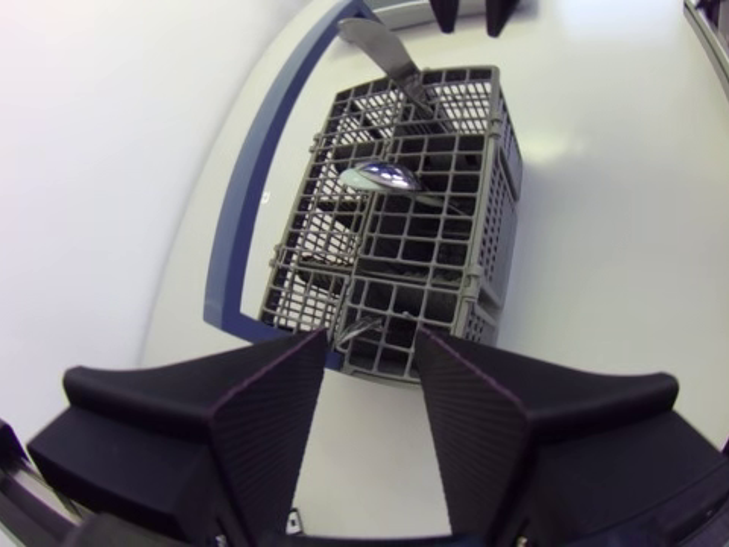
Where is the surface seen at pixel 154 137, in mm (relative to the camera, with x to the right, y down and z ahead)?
(-429, -266, 563)

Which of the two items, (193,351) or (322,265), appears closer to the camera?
(322,265)

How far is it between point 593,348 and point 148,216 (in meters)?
0.728

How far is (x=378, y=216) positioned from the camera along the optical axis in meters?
0.211

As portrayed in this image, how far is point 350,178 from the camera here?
0.180 metres

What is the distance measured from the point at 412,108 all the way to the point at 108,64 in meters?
0.636

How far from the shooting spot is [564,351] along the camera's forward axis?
0.769 feet

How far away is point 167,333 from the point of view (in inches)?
21.12

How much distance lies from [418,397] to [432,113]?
0.231m

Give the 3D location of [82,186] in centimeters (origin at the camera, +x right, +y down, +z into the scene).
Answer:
(-51.5, -14.6, 45.6)

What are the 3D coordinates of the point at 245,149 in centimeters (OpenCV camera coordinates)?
(-5.3, -5.4, 13.9)

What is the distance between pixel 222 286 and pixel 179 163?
25.12 inches

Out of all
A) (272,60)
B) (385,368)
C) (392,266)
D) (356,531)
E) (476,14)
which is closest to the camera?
(385,368)

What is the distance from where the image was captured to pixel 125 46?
1.473ft

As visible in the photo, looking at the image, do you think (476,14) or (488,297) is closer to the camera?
(488,297)

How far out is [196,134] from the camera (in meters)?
0.645

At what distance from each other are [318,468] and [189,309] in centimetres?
34.5

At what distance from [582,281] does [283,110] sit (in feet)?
0.822

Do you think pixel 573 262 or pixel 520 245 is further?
pixel 520 245

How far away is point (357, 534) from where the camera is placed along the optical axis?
269mm

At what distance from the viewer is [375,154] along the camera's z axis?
23.3 centimetres

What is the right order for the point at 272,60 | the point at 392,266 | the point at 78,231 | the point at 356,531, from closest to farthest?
the point at 392,266 → the point at 356,531 → the point at 78,231 → the point at 272,60

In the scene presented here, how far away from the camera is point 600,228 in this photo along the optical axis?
0.790 ft
